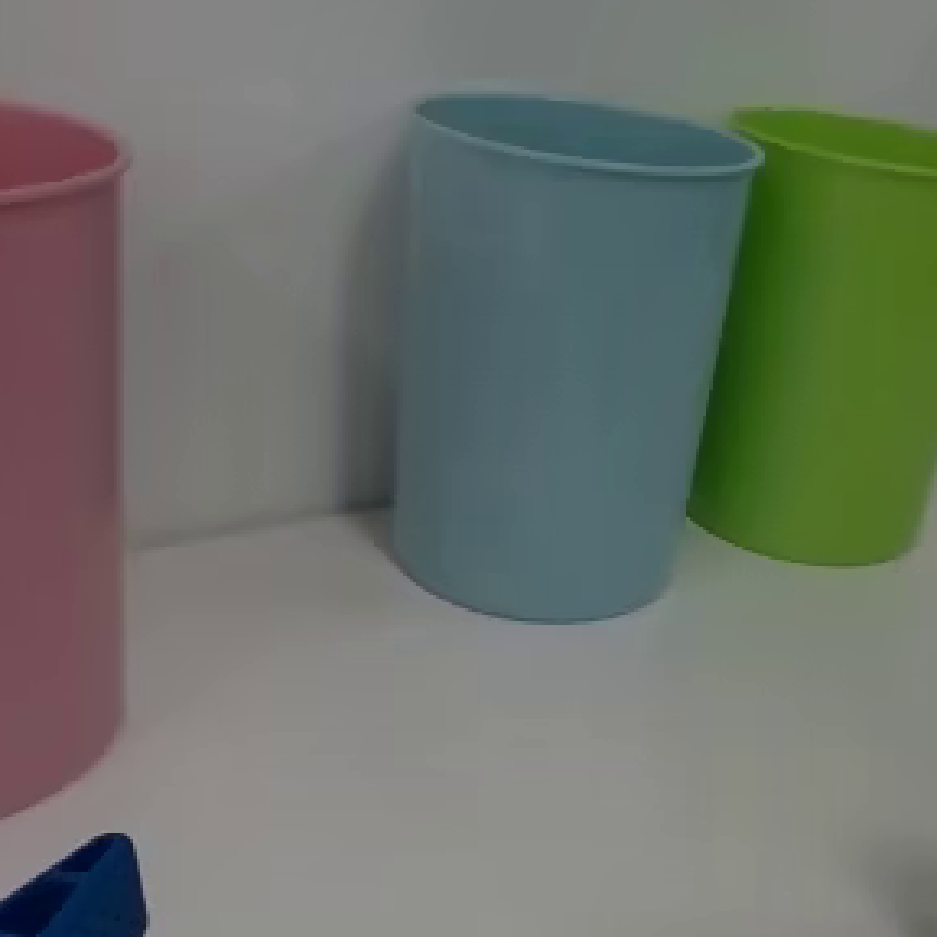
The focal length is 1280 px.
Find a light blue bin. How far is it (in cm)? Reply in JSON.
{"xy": [561, 323], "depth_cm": 51.7}
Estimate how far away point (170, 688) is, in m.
0.51
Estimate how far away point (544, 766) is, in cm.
49.2
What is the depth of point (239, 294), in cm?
58.0
